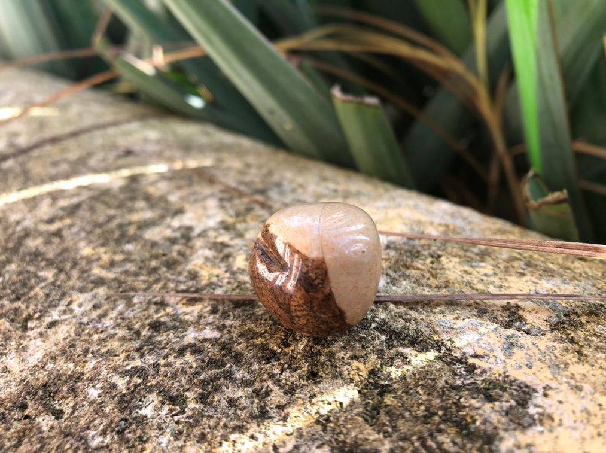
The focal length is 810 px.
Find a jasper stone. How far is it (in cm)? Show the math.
Pixel: (317, 267)
Edge pixels: (286, 326), (350, 205)
Apparent size = √((350 − 286)² + (326 − 205)²) = 137 px
Physical size ≈ 2.8 cm
Depth = focal length × physical size / apparent size = 810 × 2.8 / 137 = 16.6 cm
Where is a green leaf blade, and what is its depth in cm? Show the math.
Pixel: (371, 138)
Edge pixels: (337, 86), (406, 187)
Apparent size = √((406 − 337)² + (187 − 86)²) = 122 px
Physical size ≈ 3.5 cm
Depth = focal length × physical size / apparent size = 810 × 3.5 / 122 = 23.2 cm
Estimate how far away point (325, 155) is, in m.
0.258
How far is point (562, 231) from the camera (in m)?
0.200
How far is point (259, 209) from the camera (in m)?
0.218
